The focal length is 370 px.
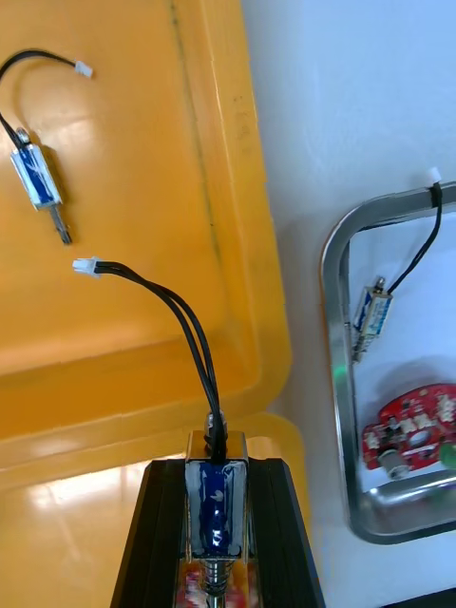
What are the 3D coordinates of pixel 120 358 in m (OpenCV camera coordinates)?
(-0.061, 0.039, 0.230)

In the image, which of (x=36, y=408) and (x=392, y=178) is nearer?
(x=36, y=408)

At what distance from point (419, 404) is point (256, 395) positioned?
0.15m

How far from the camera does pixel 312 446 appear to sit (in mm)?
281

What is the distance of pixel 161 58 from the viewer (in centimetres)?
19.4

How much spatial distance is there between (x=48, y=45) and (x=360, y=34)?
16.6cm

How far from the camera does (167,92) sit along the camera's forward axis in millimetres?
199

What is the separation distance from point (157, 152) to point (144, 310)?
93mm

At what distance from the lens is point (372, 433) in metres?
0.27

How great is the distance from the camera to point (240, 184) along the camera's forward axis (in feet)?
0.51

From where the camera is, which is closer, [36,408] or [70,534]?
[36,408]

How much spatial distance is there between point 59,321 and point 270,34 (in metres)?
0.20

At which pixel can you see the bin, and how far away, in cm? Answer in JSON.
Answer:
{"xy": [115, 237], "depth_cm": 21.8}

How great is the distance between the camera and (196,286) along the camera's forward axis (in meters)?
0.23

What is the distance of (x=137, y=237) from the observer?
219 millimetres

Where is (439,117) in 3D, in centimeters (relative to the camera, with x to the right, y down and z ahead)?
(13.2, -10.6, 22.1)

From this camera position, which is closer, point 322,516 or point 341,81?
point 341,81

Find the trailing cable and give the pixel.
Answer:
(180, 313)

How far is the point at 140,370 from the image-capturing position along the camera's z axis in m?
0.21
